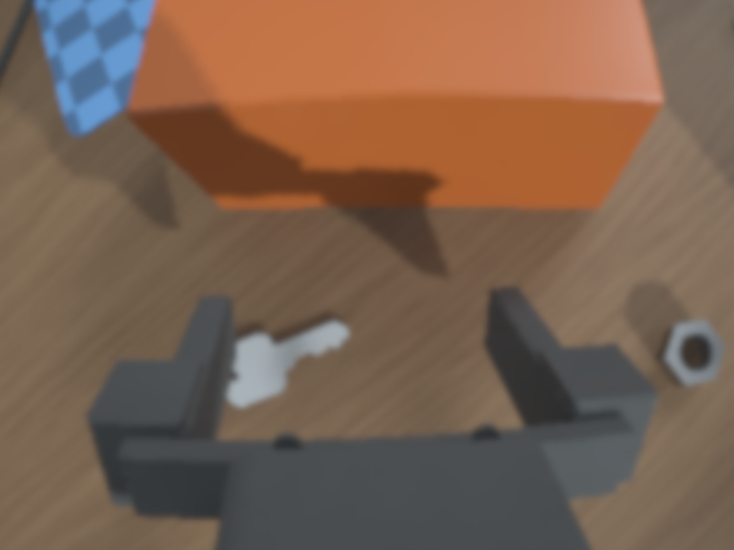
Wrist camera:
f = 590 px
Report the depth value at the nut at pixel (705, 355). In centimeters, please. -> 16.9 centimeters
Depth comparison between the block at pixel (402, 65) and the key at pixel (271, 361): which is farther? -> The key
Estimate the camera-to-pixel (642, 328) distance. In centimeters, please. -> 17.9 centimeters
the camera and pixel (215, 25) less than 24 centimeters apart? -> Yes
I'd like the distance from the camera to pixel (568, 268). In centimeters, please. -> 18.7 centimeters
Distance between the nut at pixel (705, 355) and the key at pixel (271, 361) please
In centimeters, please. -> 14.4 centimeters
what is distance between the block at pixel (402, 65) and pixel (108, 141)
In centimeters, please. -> 15.2 centimeters
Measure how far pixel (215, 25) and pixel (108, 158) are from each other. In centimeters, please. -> 10.8 centimeters
